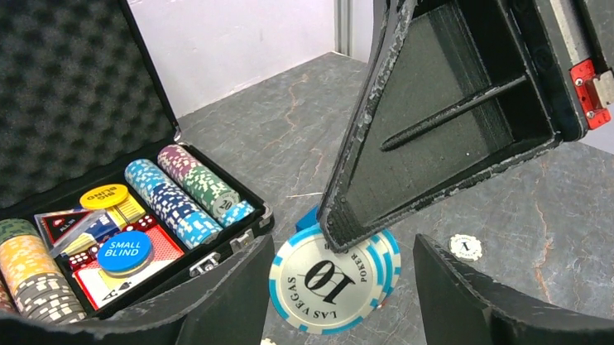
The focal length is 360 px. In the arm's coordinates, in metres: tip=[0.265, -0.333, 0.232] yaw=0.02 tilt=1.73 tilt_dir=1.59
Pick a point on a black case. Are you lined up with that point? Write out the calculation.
Black case: pixel (83, 117)
Spot straight below the gripper: (344, 244)
Gap right in the image ≈ -0.314 m
Gap up in the image ≈ 0.286 m
Image right, in the arm's axes = (cos(yaw), sin(yaw)) = (cos(0.02), sin(0.02)) = (1.000, 0.020)
Image up, in the arm's axes = (-sin(yaw), cos(yaw)) = (-0.020, 1.000)
Move = gap right × image right + gap up × image up = -0.314 × (1.000, 0.020) + 0.286 × (-0.020, 1.000) = (-0.320, 0.280) m
Goal = tip + move = (0.265, -0.333) + (-0.320, 0.280) = (-0.055, -0.053) m
Length of the move = √((-0.320)² + 0.280²) = 0.425 m
Lined up (within 0.02 m)? 0.425 ≥ 0.02, so no
